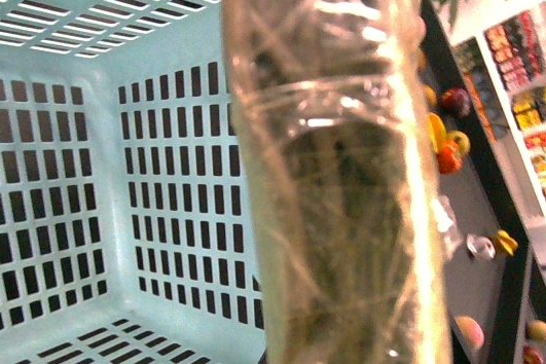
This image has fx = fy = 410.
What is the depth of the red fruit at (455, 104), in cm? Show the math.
Real size ≈ 8.3 cm
Opposite edges: (455, 87), (455, 115)
Size in the image = 115 - 87 = 28 px
Depth = focal length × real size / size in the image = 410 × 8.3 / 28 = 121.5 cm
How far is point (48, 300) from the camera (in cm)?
30.4
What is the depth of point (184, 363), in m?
0.29
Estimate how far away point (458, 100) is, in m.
1.25
